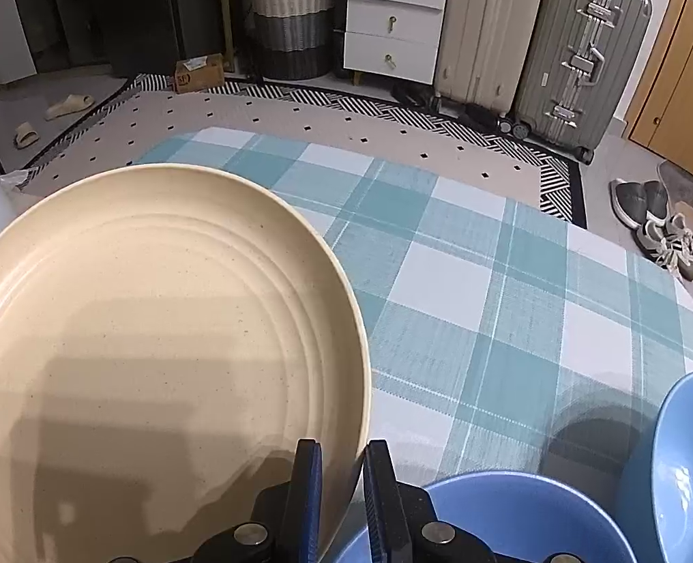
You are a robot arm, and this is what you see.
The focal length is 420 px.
Which is the far one, the spot at (439, 55) or the spot at (546, 21)?
That's the spot at (439, 55).
At what distance from the camera does the spot at (659, 218) appear (m)?
Estimated at 1.31 m.
What distance is the spot at (291, 93) from the camera at (m)?
I'd estimate 1.67 m.
What's the spatial distance between the spot at (659, 218) and the spot at (129, 86) (m)?
My estimate is 2.52 m.
Give me the range from the camera to the spot at (617, 346). (in m)
0.35 m or so.
Which one's nearer, the spot at (683, 314) or the spot at (129, 86)?
The nearer one is the spot at (683, 314).
